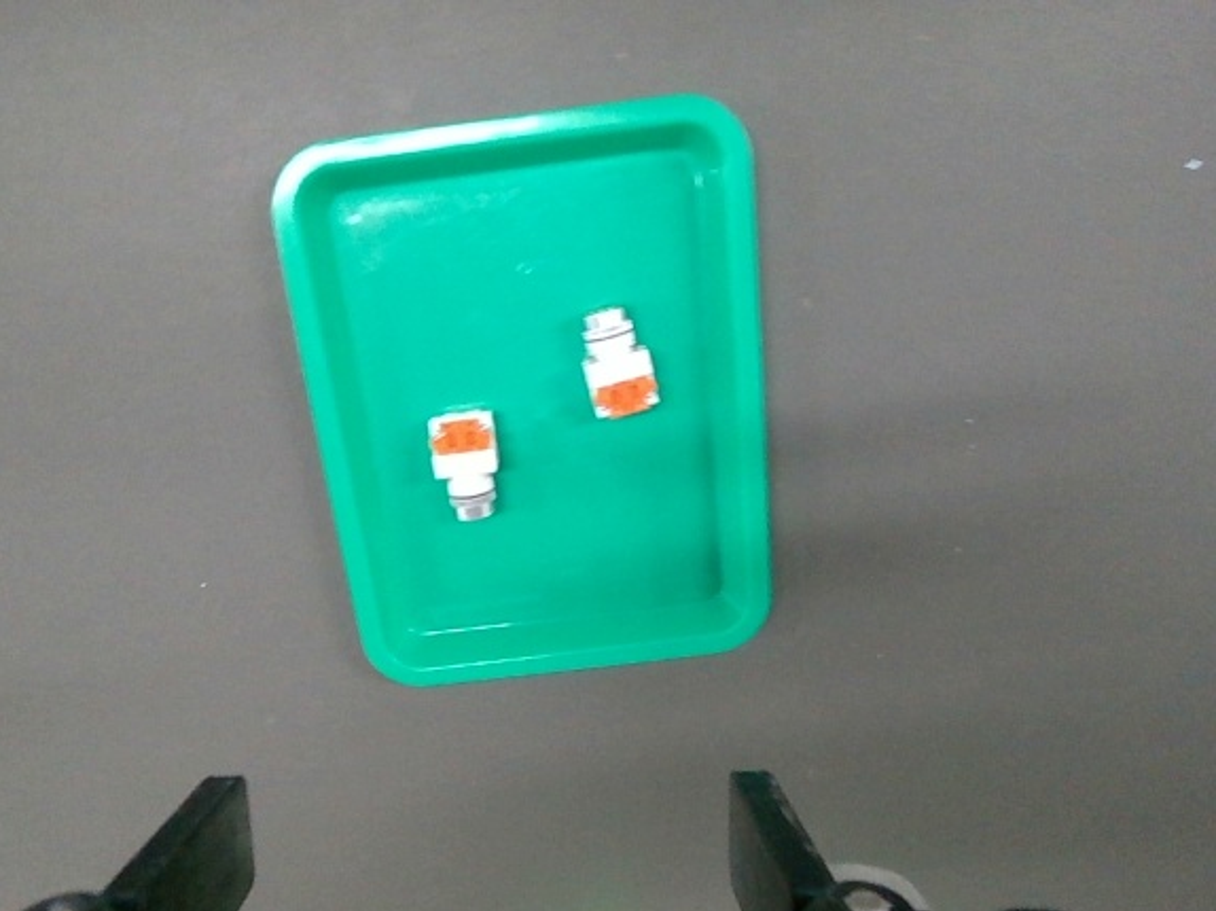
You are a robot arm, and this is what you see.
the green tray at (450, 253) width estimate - 261 millimeters
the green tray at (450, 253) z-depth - 483 millimeters
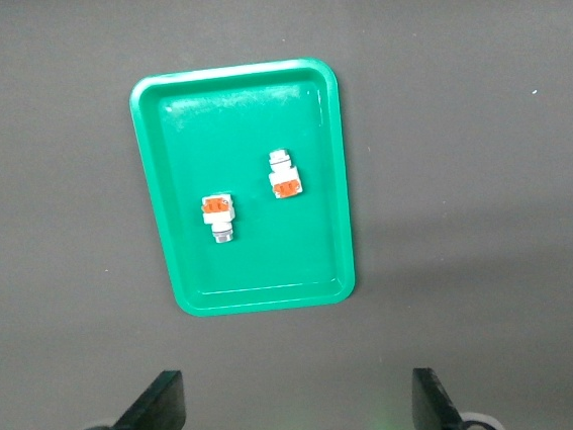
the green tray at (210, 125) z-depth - 525 millimeters
